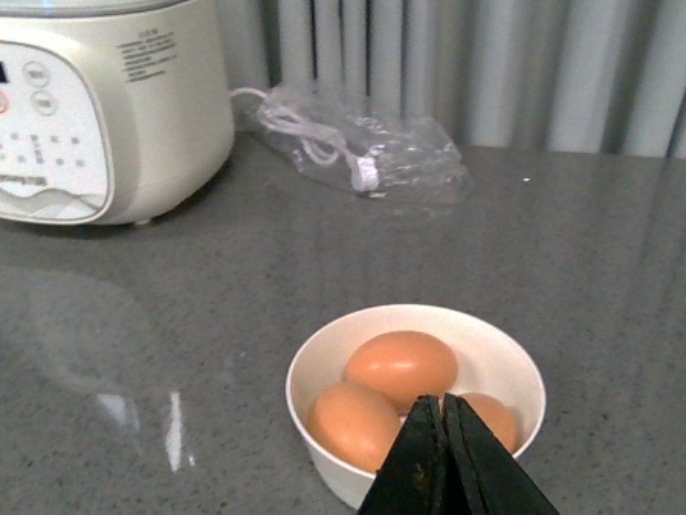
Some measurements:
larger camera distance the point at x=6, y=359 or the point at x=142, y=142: the point at x=142, y=142
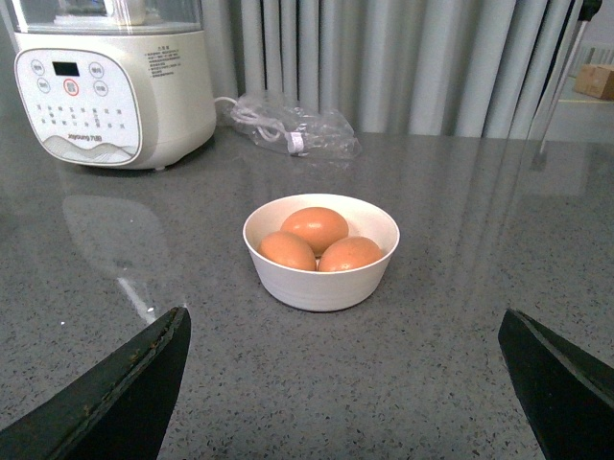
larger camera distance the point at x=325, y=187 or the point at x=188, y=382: the point at x=325, y=187
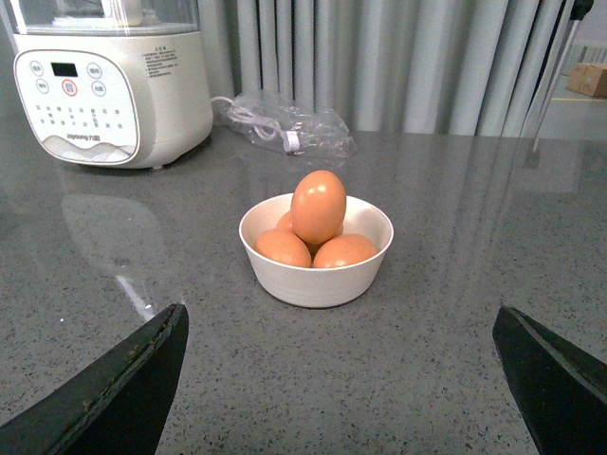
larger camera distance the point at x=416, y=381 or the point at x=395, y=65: the point at x=395, y=65
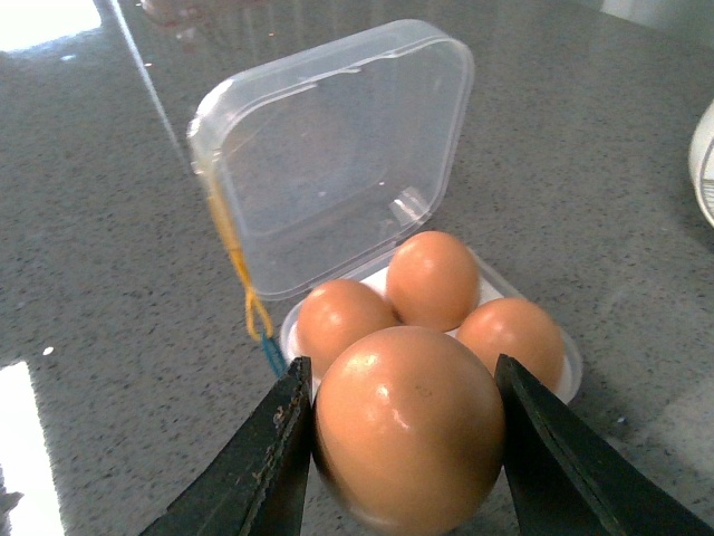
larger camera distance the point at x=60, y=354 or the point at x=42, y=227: the point at x=42, y=227
